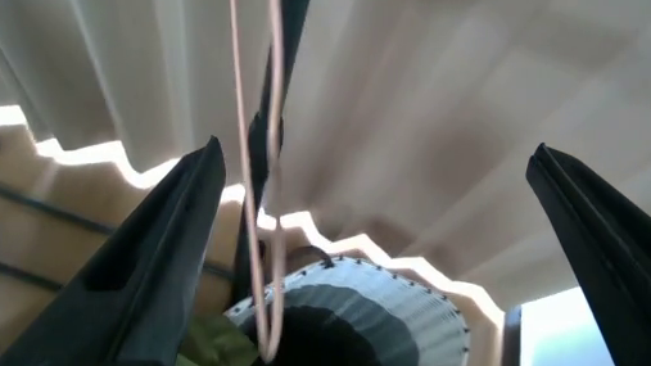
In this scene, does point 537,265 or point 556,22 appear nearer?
point 556,22

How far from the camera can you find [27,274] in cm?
96.3

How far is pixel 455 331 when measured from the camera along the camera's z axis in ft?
2.366

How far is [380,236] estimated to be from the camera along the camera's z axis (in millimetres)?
1153

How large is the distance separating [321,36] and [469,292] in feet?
2.912

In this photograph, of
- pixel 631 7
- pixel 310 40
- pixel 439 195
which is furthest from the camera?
pixel 439 195

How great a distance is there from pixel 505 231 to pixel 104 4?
0.919 m

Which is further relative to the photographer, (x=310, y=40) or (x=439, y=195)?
(x=439, y=195)

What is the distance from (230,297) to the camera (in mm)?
1025

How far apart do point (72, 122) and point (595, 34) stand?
1067mm

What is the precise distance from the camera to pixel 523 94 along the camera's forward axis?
668mm

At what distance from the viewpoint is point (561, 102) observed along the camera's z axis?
659mm

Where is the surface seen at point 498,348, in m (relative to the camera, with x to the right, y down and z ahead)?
(0.490, 0.468, 1.153)

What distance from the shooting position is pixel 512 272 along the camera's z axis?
1.069 meters

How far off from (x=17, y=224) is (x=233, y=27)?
749 mm

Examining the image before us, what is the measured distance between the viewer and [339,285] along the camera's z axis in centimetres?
81.6

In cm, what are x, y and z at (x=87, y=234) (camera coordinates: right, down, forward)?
(-56.8, 12.3, 102.8)

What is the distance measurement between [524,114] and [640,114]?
16.9cm

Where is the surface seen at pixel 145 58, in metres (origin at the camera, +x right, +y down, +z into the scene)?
(-0.329, -0.229, 0.777)

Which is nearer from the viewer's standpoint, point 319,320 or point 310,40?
point 310,40

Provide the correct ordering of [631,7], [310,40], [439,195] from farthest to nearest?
[439,195] > [310,40] > [631,7]

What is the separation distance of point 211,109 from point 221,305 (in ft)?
1.523

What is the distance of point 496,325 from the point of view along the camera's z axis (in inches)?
46.54
